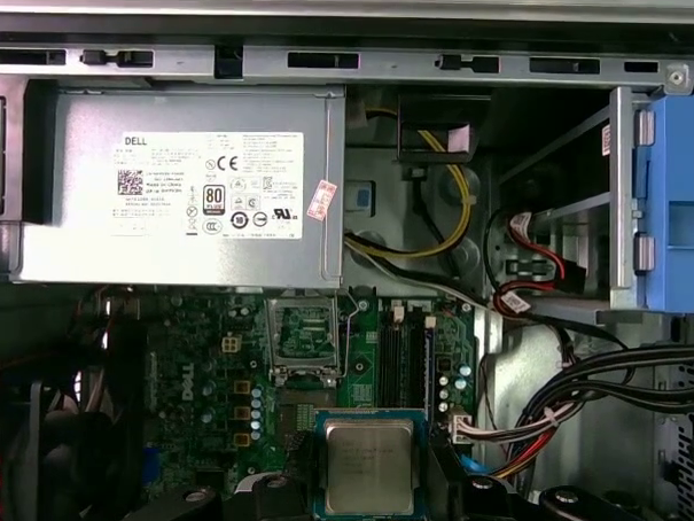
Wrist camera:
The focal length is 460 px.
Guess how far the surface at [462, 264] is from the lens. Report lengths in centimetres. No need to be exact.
33 centimetres
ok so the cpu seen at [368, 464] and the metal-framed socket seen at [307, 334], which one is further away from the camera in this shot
the metal-framed socket
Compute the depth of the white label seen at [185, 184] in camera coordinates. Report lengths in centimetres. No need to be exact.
18 centimetres
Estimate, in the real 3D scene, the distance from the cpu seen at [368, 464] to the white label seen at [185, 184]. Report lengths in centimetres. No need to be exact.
13 centimetres
